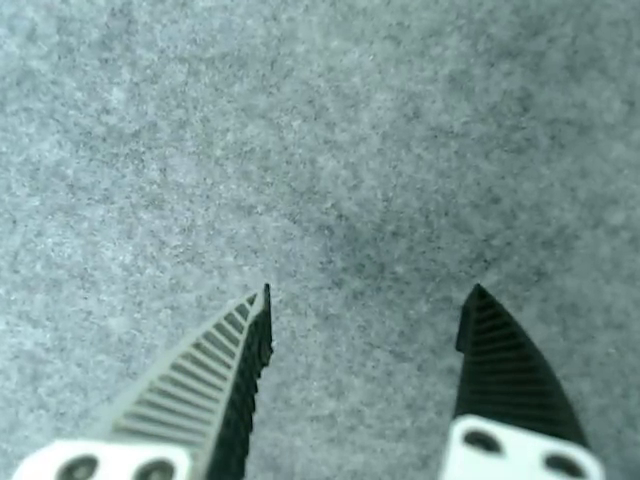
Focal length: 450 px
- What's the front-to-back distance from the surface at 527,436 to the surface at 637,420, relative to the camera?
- 0.100 meters
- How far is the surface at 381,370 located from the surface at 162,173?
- 0.108 meters
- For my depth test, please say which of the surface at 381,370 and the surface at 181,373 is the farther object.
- the surface at 381,370
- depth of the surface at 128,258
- 0.164 meters
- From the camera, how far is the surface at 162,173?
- 0.159 meters
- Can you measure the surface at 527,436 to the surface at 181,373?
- 0.066 meters
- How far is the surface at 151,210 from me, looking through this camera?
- 0.161 meters
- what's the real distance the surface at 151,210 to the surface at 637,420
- 0.202 meters
